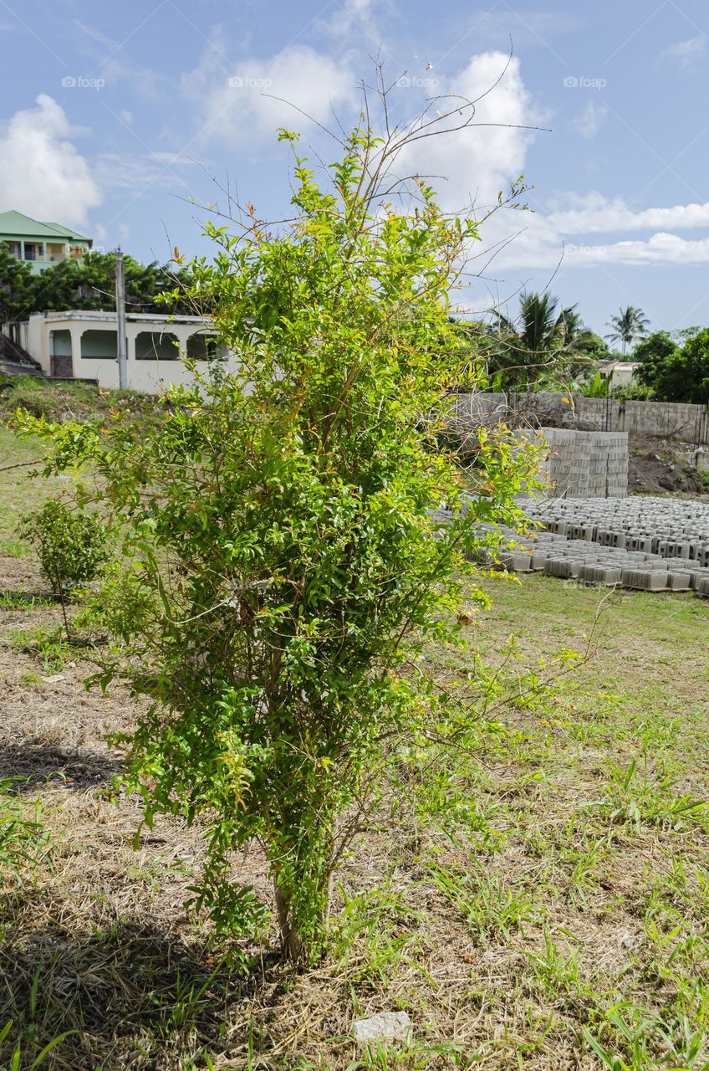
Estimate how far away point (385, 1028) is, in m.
2.725
